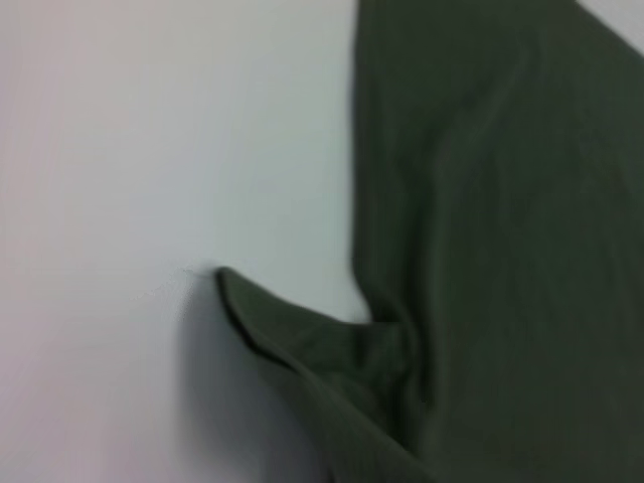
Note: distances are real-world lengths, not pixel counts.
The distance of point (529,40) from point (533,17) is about 1.1 in.
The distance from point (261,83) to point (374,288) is 4.7 in.
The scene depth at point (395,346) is 11.8 in.
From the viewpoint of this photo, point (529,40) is 19.8 in away.
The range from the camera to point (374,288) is 12.1 in.
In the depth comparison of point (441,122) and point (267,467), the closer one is point (267,467).
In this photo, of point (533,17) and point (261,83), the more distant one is point (533,17).
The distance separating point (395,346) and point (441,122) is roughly 6.3 in.
